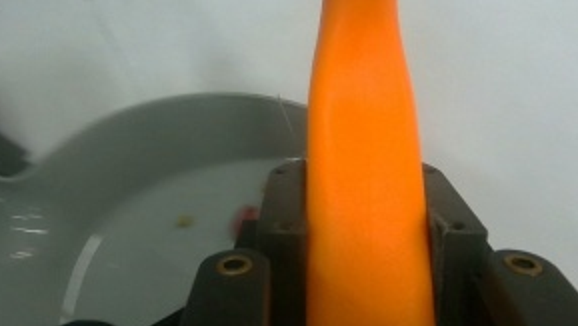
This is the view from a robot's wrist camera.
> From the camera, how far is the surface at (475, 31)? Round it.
22 cm
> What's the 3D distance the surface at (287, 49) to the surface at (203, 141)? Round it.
8 cm
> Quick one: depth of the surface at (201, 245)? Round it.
20 cm
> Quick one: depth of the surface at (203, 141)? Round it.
20 cm
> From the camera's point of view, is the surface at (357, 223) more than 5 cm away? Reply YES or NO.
YES
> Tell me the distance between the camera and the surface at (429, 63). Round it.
22 cm
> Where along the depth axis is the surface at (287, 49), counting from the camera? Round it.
24 cm
